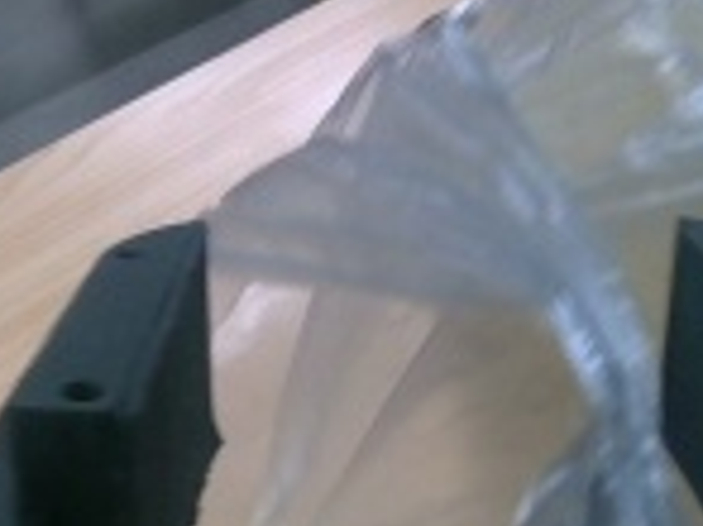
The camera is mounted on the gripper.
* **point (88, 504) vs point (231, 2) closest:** Point (88, 504).
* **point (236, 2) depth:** 183.2 centimeters.
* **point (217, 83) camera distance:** 48.3 centimeters.
